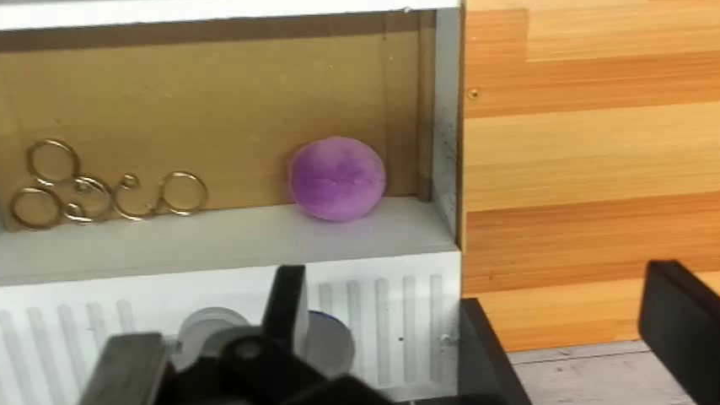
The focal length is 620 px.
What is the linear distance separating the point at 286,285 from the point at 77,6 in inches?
10.91

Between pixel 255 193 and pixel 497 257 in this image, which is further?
pixel 255 193

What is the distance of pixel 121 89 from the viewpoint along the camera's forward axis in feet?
1.448

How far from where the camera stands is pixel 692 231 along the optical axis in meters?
0.411

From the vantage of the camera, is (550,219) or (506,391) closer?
(506,391)

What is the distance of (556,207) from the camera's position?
39.4cm

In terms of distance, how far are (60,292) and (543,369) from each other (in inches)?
12.55

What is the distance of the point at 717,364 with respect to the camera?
12.6cm

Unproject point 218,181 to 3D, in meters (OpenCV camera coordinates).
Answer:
(-0.108, -0.016, 0.476)

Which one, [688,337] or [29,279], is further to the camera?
[29,279]

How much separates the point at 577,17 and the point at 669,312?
0.250 metres

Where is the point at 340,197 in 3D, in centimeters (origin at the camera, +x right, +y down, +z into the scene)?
(-1.4, -0.3, 42.7)

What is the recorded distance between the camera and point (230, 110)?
45.4cm

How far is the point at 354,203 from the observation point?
16.97 inches

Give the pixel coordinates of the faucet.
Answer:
[331,345]

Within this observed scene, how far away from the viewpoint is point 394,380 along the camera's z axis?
430 millimetres

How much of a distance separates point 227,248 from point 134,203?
10.1cm

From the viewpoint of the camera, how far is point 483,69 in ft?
1.175
